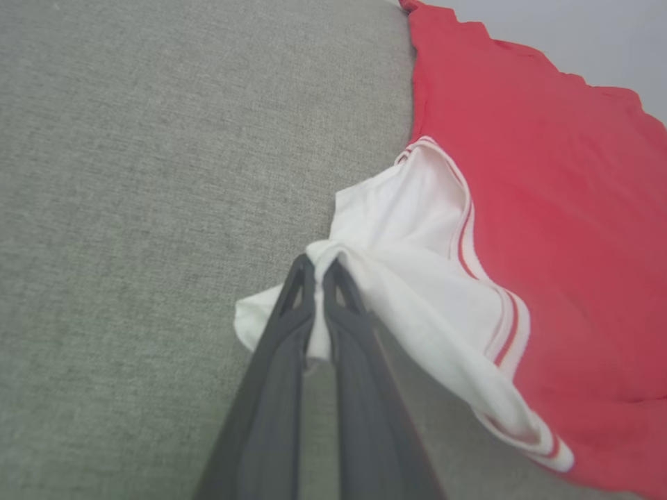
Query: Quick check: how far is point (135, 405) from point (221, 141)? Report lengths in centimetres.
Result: about 11.3 cm
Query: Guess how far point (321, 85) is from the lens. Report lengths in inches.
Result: about 8.0 in
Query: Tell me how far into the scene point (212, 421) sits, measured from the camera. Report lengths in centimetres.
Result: about 11.2 cm
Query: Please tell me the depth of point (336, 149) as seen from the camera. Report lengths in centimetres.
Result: about 17.7 cm
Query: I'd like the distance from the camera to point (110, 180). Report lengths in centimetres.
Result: about 13.3 cm
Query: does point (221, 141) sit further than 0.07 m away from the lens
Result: yep
